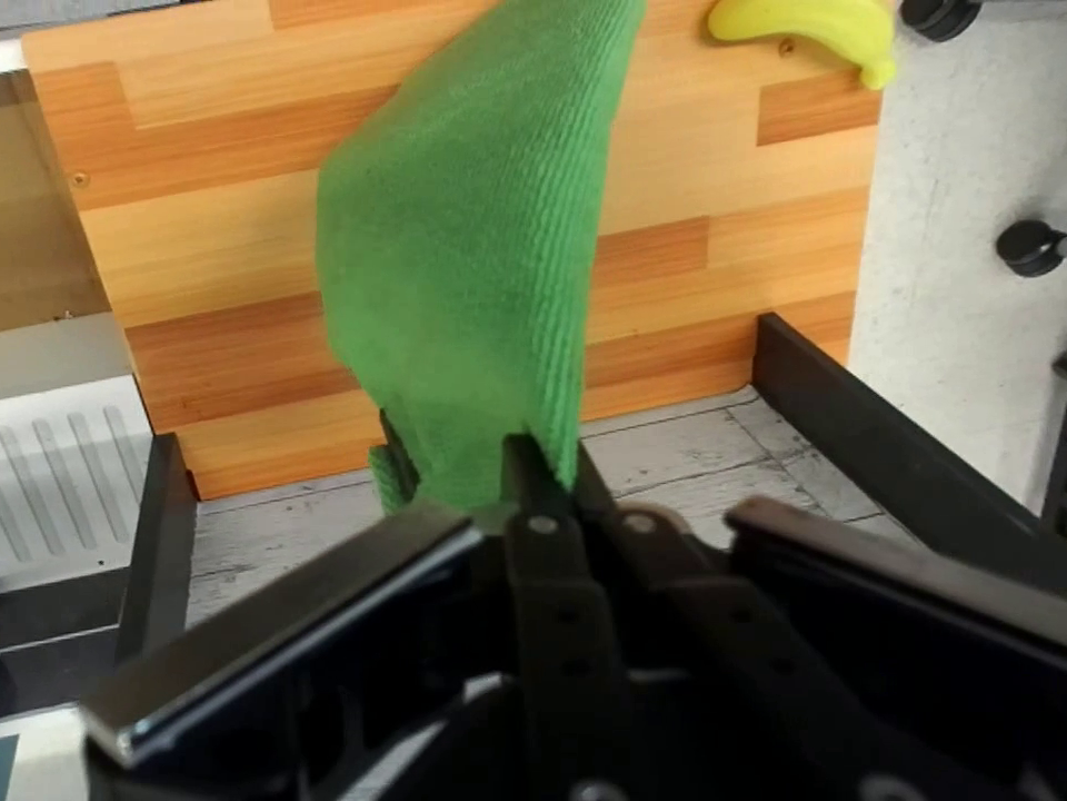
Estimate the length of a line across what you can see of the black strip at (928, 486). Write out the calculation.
Actual span ≈ 4.0 cm
Endpoints: (901, 523), (953, 453)
Span in the image = sqrt((953 - 901)^2 + (523 - 453)^2) = 87 px
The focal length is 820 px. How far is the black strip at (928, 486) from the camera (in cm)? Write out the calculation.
Depth = focal length * actual span / span in the image = 820 * 4.0 / 87 = 37.7 cm
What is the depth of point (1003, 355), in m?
1.193
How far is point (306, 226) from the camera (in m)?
0.397
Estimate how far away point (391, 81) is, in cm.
37.2
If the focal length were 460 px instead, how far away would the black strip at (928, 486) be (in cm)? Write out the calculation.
Depth = focal length * actual span / span in the image = 460 * 4.0 / 87 = 21.1 cm
